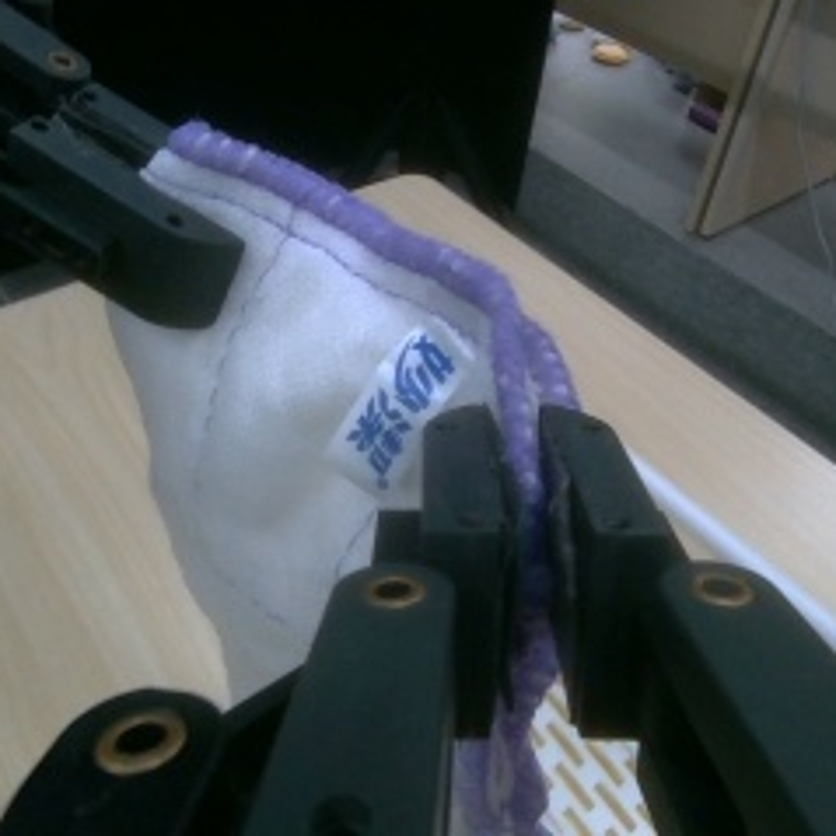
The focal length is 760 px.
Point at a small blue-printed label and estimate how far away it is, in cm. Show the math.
Position in the image: (421, 372)
Opposite edges: (354, 477), (449, 335)
Size in the image = √((449 - 354)² + (477 - 335)²) = 171 px
True size ≈ 2.4 cm
Distance = focal length · true size / size in the image = 760 · 2.4 / 171 = 10.7 cm
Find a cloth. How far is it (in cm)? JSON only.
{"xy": [365, 313], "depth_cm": 10.8}
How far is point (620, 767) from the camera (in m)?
0.326
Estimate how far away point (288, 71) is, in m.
1.284
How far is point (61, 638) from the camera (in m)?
0.363
